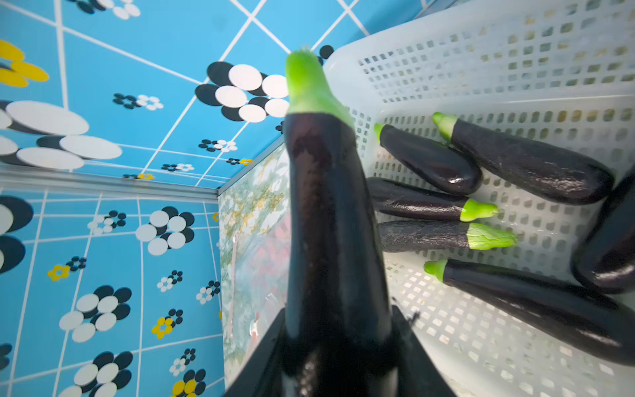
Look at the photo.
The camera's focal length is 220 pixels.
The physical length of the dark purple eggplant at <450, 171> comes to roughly 0.132 m.
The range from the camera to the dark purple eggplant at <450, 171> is 0.234 m.
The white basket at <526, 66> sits 0.200 m from the camera.
